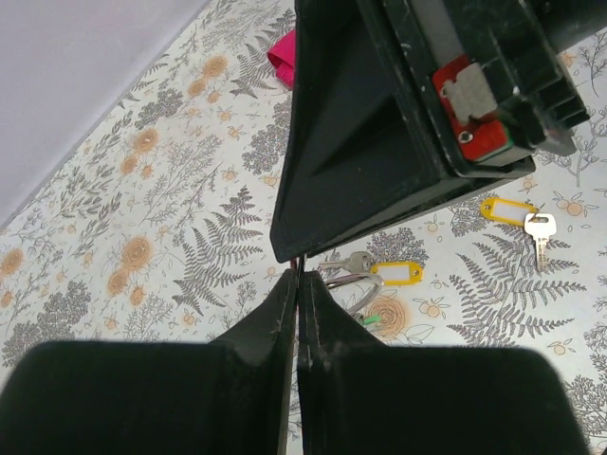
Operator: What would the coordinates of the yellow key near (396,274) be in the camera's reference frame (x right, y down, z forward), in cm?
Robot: 8.6, 4.0, 35.1
